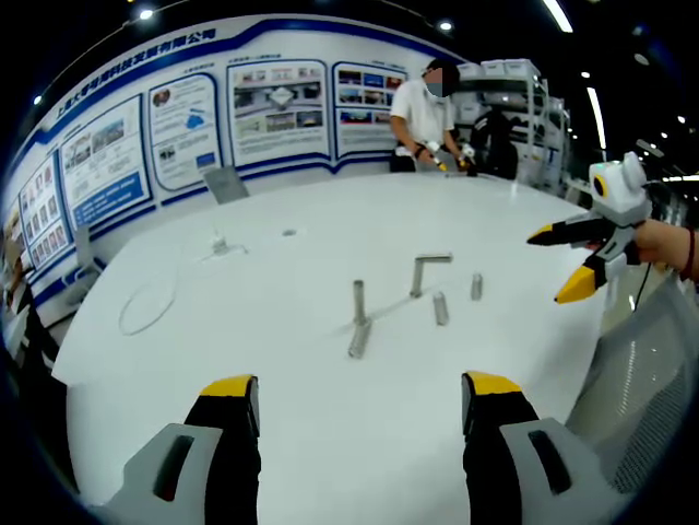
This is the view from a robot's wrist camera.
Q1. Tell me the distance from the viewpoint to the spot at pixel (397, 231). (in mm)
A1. 522 mm

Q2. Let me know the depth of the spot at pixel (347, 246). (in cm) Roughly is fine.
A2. 46 cm

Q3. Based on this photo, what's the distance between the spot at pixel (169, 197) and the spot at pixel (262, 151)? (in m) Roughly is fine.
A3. 0.99 m

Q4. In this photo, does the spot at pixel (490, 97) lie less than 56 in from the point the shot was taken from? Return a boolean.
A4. false

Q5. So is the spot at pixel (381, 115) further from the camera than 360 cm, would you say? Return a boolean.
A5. false

